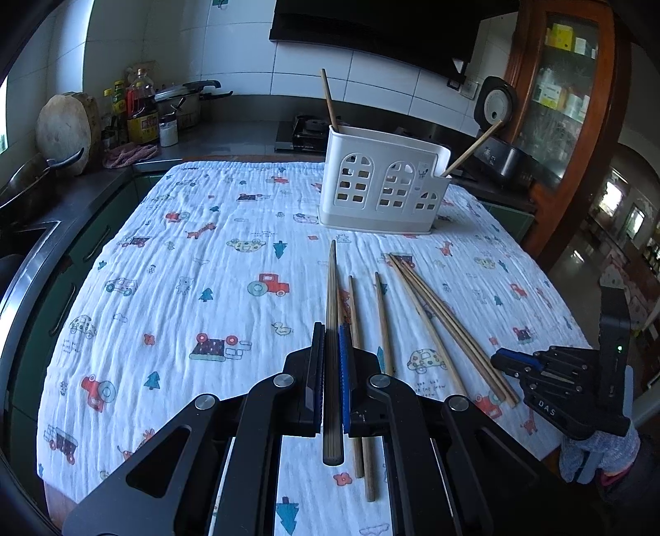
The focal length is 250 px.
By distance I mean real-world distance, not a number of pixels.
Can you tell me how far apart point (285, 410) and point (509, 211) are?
42.53 inches

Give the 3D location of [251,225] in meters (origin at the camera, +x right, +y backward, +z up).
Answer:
(-0.120, -0.356, 0.060)

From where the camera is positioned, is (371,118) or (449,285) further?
(371,118)

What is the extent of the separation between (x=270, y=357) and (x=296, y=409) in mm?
152

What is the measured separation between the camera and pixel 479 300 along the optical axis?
1.018 feet

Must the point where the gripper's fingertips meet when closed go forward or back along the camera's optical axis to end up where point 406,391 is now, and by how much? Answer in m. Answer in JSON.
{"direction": "back", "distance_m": 0.057}

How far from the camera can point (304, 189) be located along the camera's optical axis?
1.530ft

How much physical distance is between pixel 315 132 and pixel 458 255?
67.0 centimetres

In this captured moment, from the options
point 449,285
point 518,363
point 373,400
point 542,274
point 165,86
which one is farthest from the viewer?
point 165,86

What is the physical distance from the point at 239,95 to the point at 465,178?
99.4cm

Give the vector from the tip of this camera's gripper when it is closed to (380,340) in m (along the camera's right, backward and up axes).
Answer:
(0.047, -0.115, -0.039)

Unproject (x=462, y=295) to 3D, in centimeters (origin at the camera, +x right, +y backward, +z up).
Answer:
(17.5, -31.3, -4.0)

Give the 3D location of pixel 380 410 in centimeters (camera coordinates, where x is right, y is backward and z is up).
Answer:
(1.5, -7.1, -4.6)

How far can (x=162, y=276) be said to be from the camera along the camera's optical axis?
9.93 inches

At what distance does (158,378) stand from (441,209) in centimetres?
56.7

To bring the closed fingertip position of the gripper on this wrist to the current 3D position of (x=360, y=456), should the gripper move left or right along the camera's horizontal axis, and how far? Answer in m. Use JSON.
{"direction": "right", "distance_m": 0.021}

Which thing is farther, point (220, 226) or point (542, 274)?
point (542, 274)

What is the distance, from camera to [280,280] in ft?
0.93

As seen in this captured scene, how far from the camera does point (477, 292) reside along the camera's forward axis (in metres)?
0.32

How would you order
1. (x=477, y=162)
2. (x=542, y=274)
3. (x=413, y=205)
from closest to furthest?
1. (x=413, y=205)
2. (x=542, y=274)
3. (x=477, y=162)

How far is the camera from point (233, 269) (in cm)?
28.3

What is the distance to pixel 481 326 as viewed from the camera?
0.28 metres

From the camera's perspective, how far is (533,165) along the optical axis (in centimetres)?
81.1

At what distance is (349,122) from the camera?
1.04 metres

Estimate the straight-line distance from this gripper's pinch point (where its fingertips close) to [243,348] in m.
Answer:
0.12

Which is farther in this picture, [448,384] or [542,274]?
[542,274]

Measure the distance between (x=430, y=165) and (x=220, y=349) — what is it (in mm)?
344
